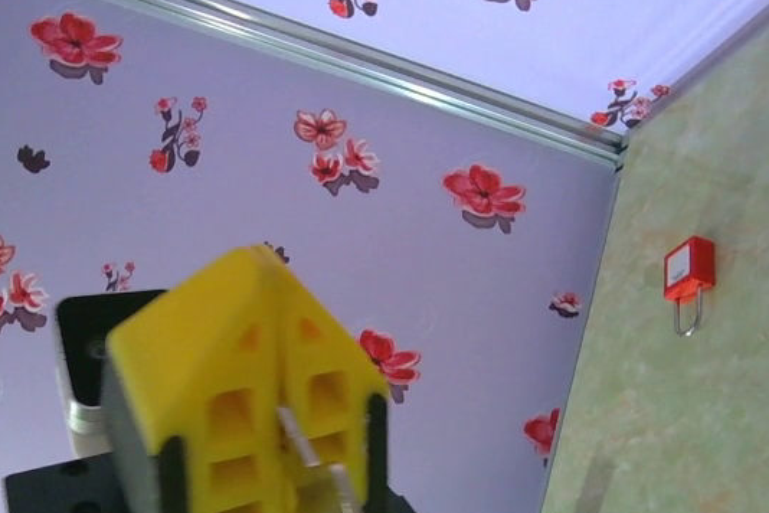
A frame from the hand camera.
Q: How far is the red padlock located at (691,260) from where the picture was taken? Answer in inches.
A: About 18.5 in
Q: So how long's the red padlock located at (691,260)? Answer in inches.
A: About 3.2 in
